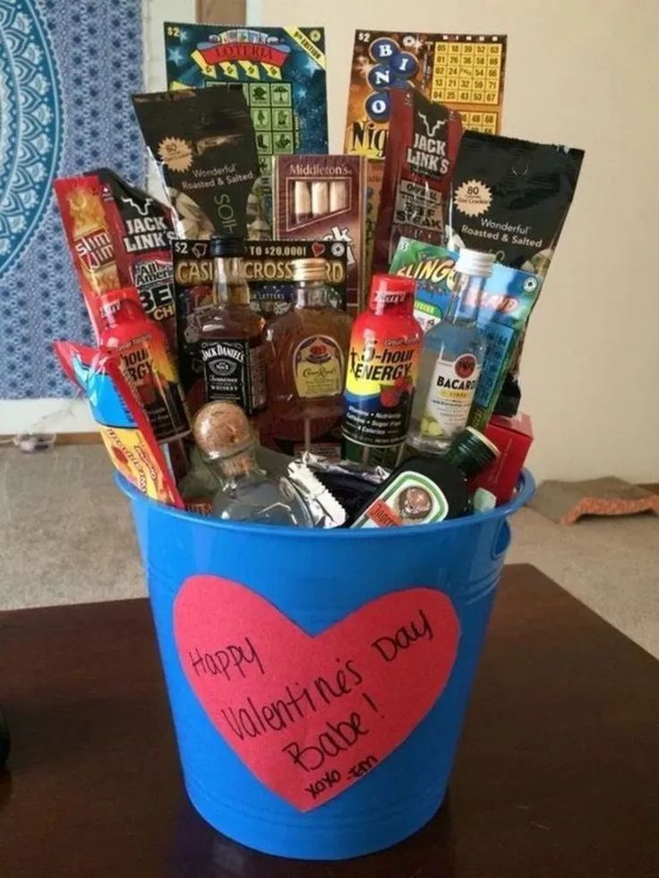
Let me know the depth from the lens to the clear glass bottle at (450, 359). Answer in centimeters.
73.4 cm
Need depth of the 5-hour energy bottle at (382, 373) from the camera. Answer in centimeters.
71.3 cm
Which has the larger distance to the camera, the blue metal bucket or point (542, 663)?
point (542, 663)
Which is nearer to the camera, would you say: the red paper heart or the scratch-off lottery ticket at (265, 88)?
the red paper heart
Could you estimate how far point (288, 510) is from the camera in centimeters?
71.6 cm
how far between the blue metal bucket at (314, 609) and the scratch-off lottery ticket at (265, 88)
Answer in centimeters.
35.1 cm
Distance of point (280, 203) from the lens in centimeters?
80.6 cm
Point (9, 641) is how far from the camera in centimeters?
91.4 cm
